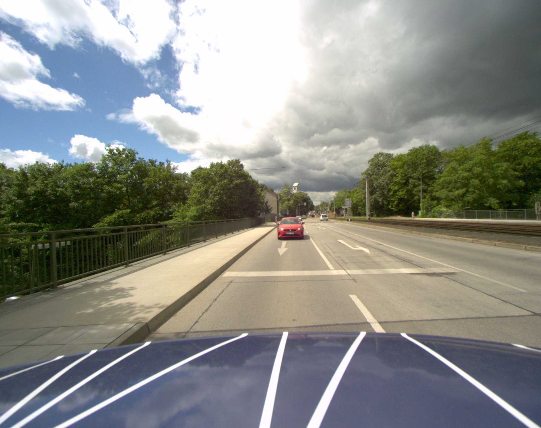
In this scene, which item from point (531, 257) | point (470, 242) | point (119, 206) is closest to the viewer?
point (531, 257)

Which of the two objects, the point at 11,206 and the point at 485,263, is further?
the point at 11,206

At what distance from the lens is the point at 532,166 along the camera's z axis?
3454 centimetres

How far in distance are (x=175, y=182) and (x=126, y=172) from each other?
6325mm

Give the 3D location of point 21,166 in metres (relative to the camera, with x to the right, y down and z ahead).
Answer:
(-30.65, -5.86, 30.84)

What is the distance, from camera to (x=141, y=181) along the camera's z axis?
3659 cm

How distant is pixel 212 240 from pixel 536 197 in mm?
41967

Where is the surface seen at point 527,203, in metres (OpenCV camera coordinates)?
(40.81, -1.71, 33.51)

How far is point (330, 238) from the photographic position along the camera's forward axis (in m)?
15.7

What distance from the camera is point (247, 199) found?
30.0 m

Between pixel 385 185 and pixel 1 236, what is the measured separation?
2390 inches

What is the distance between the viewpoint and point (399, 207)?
55601 millimetres

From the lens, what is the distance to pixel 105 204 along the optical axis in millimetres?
30973

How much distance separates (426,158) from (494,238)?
48700mm

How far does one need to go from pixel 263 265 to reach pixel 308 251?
11.1 ft

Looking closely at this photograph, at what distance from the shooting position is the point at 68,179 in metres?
31.2

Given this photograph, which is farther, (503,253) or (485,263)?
(503,253)

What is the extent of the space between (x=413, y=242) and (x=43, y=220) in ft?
127

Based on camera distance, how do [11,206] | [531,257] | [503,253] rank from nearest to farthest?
1. [531,257]
2. [503,253]
3. [11,206]

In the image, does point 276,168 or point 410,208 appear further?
point 410,208

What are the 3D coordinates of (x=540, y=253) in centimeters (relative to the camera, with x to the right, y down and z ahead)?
(948, 139, 734)

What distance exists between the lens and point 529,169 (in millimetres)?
35061

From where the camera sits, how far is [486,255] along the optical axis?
7845 mm
